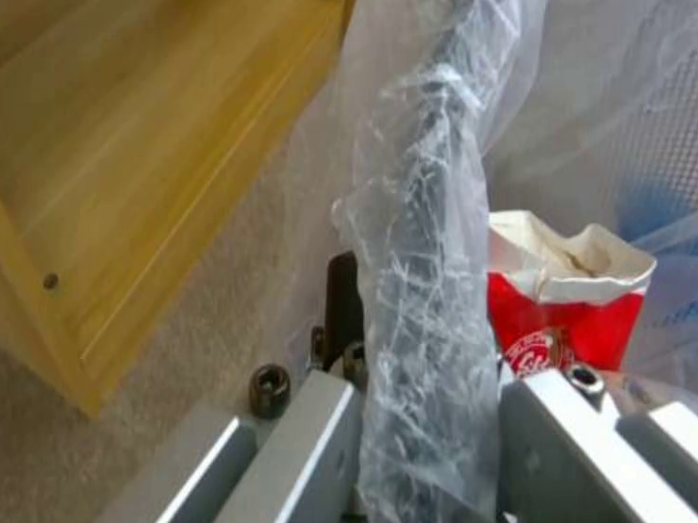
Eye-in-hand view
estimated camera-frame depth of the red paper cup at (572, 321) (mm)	205
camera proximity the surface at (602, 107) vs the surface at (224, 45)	surface at (602, 107)
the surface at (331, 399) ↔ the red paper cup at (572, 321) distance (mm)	156
